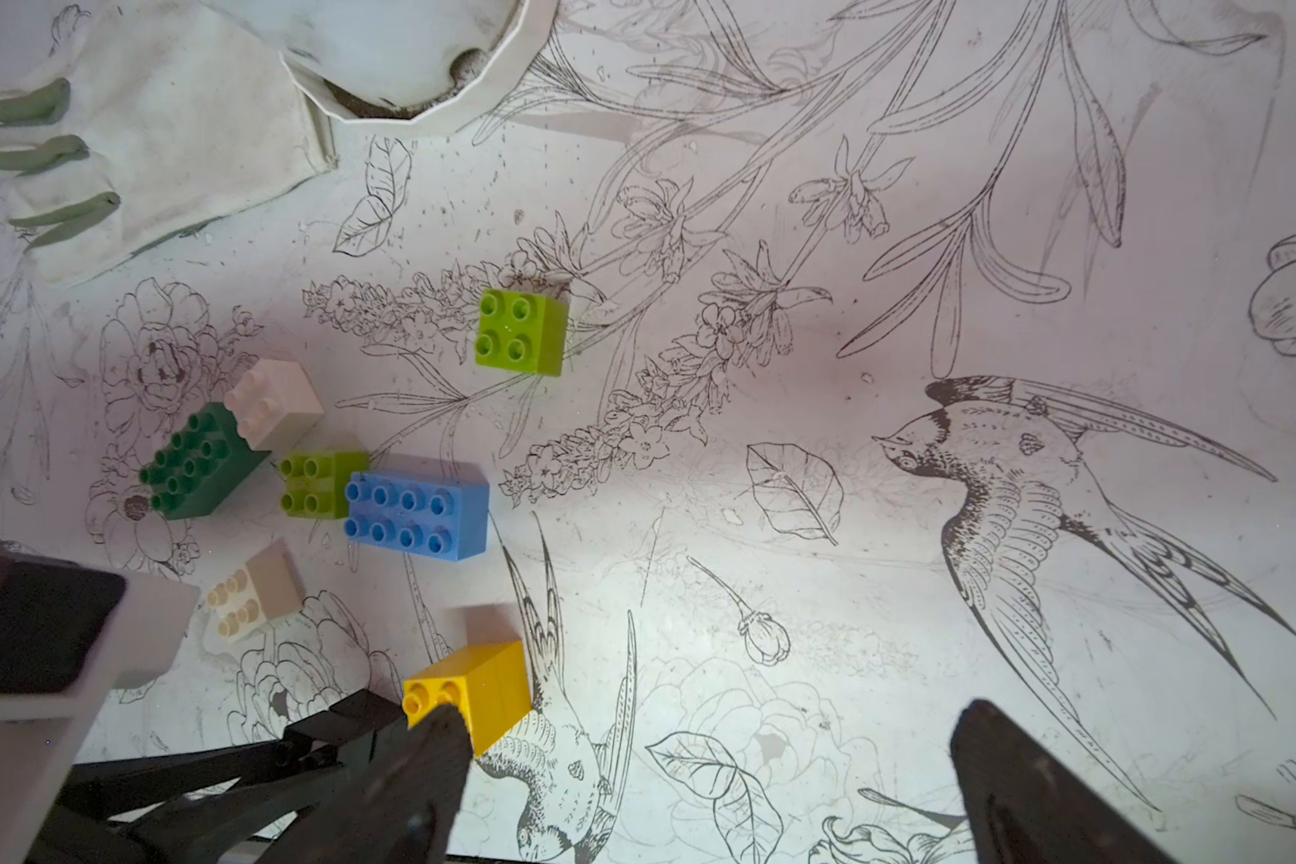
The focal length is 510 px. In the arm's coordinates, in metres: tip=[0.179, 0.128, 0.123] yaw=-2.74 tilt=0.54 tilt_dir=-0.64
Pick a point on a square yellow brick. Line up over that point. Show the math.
Square yellow brick: at (477, 681)
Spot straight below the gripper: (795, 575)
Gap right in the picture ≈ -0.128 m
Gap up in the picture ≈ -0.043 m
Picture right, in the arm's axes = (cos(yaw), sin(yaw)) = (cos(-2.74), sin(-2.74)) = (-0.920, -0.391)
Picture up, in the arm's axes = (-sin(yaw), cos(yaw)) = (0.391, -0.920)
Move = gap right × picture right + gap up × picture up = -0.128 × (-0.920, -0.391) + (-0.043) × (0.391, -0.920) = (0.101, 0.090) m
New position = tip + move = (0.179, 0.128) + (0.101, 0.090) = (0.280, 0.218) m
Length of the move = √(0.101² + 0.090²) = 0.135 m
Lined up before moving (within 0.02 m)? 0.135 ≥ 0.02, so no
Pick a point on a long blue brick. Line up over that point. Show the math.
Long blue brick: at (412, 514)
Spot straight below the gripper: (795, 575)
Gap right in the picture ≈ -0.172 m
Gap up in the picture ≈ 0.019 m
Picture right, in the arm's axes = (cos(yaw), sin(yaw)) = (cos(-2.74), sin(-2.74)) = (-0.920, -0.391)
Picture up, in the arm's axes = (-sin(yaw), cos(yaw)) = (0.391, -0.920)
Move = gap right × picture right + gap up × picture up = -0.172 × (-0.920, -0.391) + 0.019 × (0.391, -0.920) = (0.166, 0.050) m
New position = tip + move = (0.179, 0.128) + (0.166, 0.050) = (0.345, 0.178) m
Length of the move = √(0.166² + 0.050²) = 0.173 m
Lined up before moving (within 0.02 m)? 0.173 ≥ 0.02, so no
